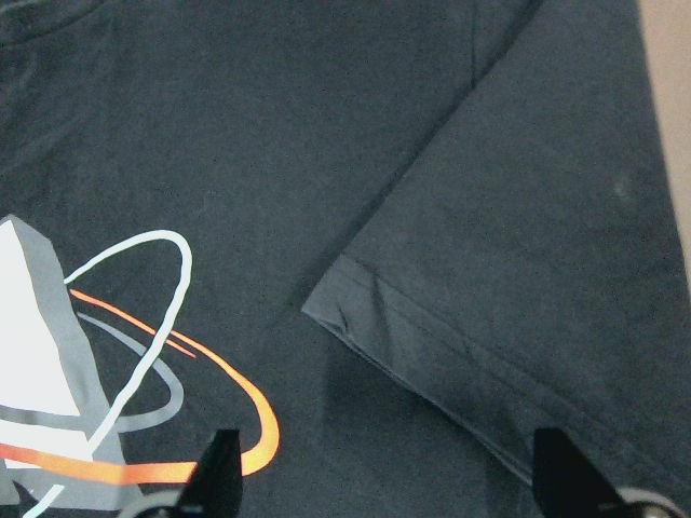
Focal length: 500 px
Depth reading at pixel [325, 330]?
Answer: 7.3 inches.
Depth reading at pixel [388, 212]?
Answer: 7.2 inches.
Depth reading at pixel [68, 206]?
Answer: 8.1 inches.
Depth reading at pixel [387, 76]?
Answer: 7.8 inches.
